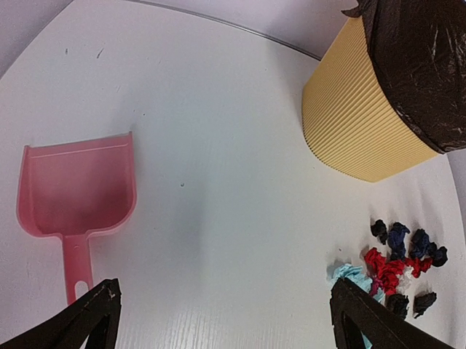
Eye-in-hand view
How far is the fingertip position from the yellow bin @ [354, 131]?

Roughly 283 mm.

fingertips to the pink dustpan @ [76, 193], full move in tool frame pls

Left 169 mm, down 41 mm, forward 150 mm.

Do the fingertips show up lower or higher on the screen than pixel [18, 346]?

Higher.

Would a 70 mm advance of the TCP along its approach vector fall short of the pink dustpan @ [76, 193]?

yes

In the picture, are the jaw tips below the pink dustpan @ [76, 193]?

Yes.

